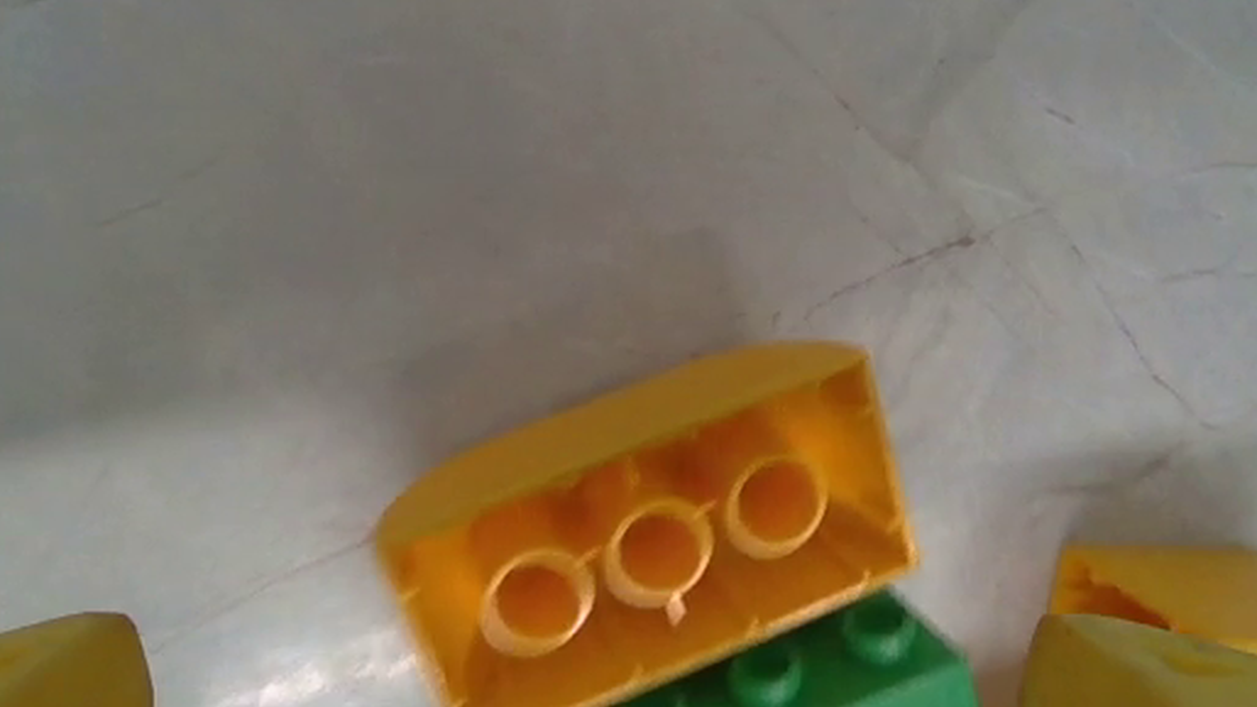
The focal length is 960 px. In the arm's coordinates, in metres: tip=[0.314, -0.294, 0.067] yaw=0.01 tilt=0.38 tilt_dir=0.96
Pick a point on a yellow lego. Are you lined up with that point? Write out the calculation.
Yellow lego: at (610, 546)
Where the gripper would land: (536, 562)
Error right in the image ~ 0.008 m
Error up in the image ~ 0.002 m
Image right, in the arm's axes = (cos(yaw), sin(yaw)) = (cos(0.01), sin(0.01)) = (1.000, 0.010)
Image up, in the arm's axes = (-sin(yaw), cos(yaw)) = (-0.010, 1.000)
Move = error right * image right + error up * image up = 0.008 * (1.000, 0.010) + 0.002 * (-0.010, 1.000) = (0.008, 0.002) m
Goal = tip + move = (0.314, -0.294) + (0.008, 0.002) = (0.322, -0.292) m
Length of the move = sqrt(0.008**2 + 0.002**2) = 0.008 m
Lined up (within 0.02 m)? 0.008 < 0.02, so yes
